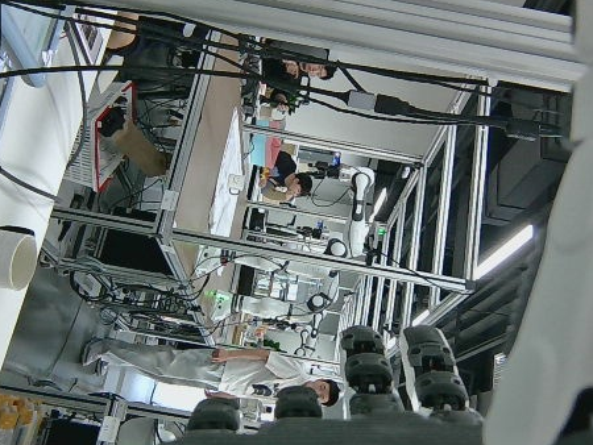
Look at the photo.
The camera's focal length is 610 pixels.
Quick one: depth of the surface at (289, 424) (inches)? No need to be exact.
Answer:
4 inches
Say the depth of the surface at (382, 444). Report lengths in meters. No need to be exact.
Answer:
0.09 meters
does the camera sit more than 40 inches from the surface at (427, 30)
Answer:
No
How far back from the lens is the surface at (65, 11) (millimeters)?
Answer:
567 millimeters
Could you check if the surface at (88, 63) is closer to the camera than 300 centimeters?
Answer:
Yes
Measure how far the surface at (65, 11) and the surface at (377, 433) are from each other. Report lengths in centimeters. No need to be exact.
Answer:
57 centimeters
